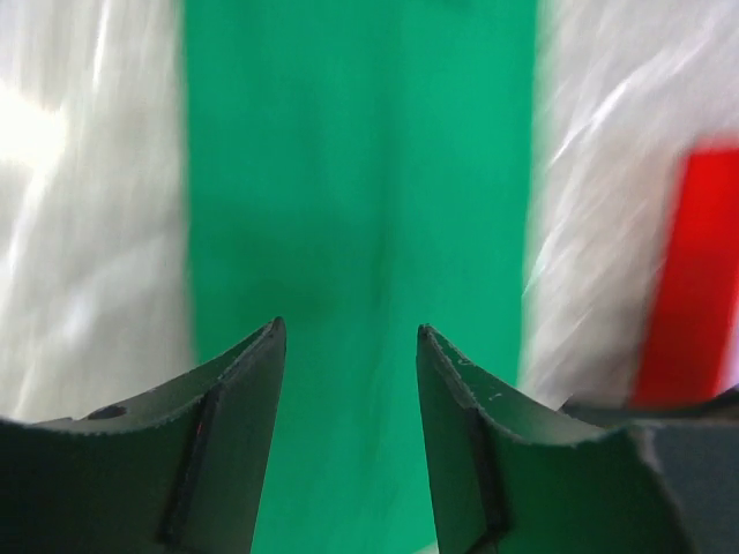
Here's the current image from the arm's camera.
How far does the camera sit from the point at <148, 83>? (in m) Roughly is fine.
Approx. 0.18 m.
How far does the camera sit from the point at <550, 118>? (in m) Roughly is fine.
Approx. 0.31 m.
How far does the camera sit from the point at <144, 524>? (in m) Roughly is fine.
Approx. 0.06 m.
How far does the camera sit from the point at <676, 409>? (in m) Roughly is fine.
Approx. 0.29 m.
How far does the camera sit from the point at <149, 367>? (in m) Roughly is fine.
Approx. 0.20 m.
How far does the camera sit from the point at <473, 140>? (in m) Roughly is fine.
Approx. 0.27 m.
